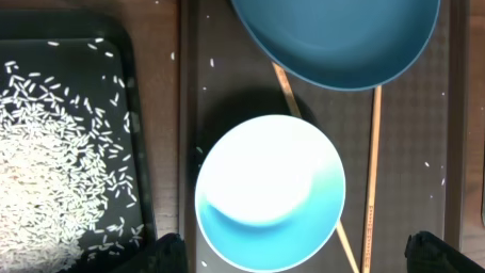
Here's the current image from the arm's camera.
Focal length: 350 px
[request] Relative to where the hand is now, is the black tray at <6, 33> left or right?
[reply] left
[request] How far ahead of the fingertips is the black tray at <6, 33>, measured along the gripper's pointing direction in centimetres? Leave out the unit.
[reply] 16.5
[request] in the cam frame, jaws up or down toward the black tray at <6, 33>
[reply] up
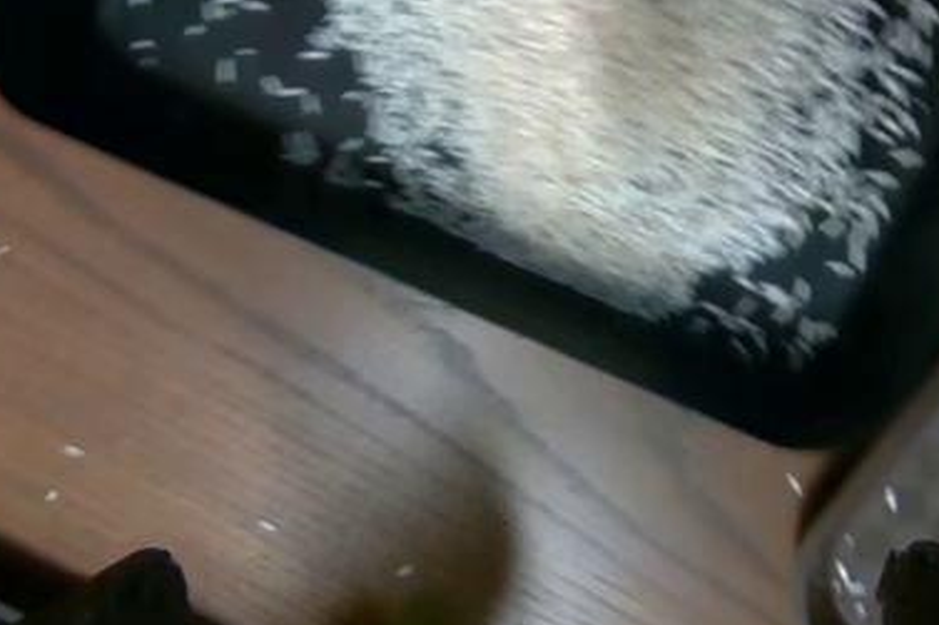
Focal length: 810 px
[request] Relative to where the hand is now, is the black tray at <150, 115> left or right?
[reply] left
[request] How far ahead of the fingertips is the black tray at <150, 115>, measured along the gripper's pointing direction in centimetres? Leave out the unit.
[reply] 18.5
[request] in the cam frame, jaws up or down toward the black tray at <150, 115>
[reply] up
